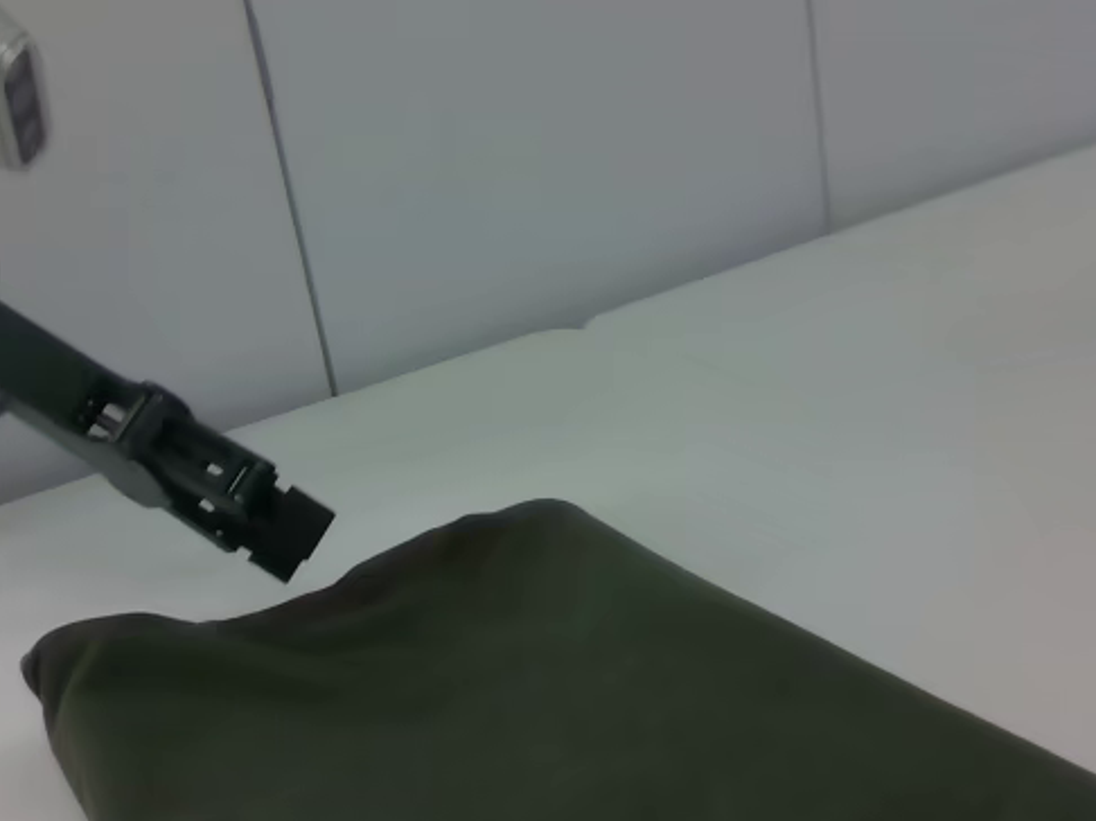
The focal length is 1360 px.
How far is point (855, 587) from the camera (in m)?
0.49
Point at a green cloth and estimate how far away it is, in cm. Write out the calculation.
Location: (519, 727)
Endpoints: (46, 716), (968, 716)
Span in the image = 968 - 46 = 922 px
True span ~ 30.3 cm
Depth = focal length * true span / span in the image = 1360 * 30.3 / 922 = 44.7 cm
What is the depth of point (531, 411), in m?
0.74
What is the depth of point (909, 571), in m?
0.49
